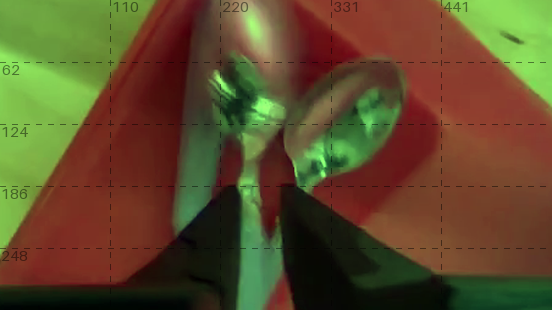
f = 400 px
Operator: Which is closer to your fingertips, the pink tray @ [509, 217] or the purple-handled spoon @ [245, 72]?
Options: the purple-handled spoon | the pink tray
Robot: the purple-handled spoon
